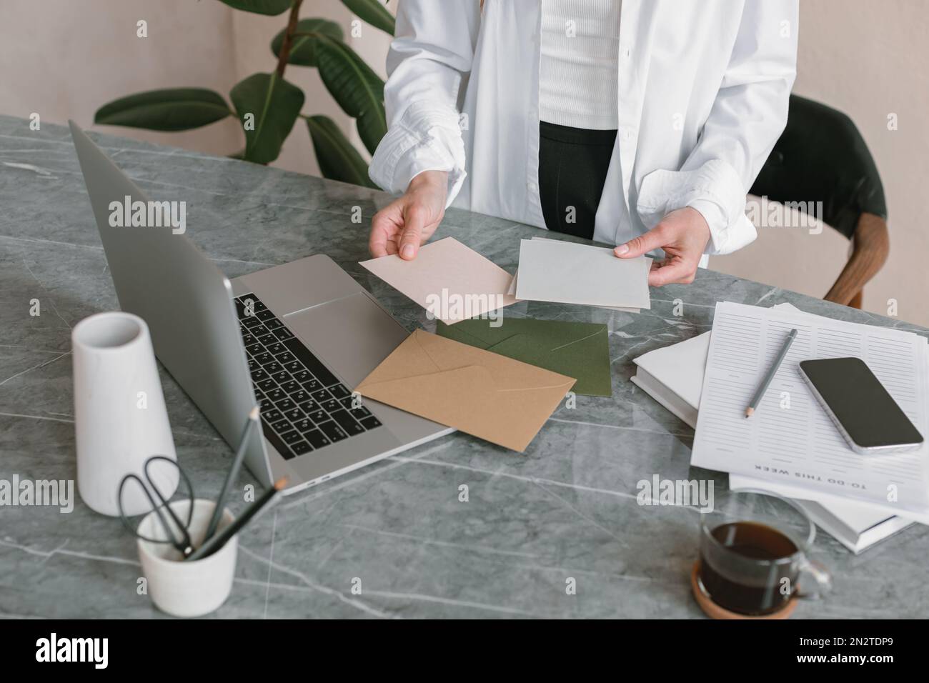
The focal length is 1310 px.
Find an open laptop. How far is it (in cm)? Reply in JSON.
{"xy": [259, 342], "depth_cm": 149.5}
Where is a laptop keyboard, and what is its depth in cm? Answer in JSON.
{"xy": [296, 386], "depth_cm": 142.5}
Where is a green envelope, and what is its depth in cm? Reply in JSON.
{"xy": [544, 348], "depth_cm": 151.6}
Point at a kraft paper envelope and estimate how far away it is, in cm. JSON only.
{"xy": [467, 389], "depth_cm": 142.9}
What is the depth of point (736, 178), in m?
1.680
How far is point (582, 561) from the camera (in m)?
1.262
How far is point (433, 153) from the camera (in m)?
1.728
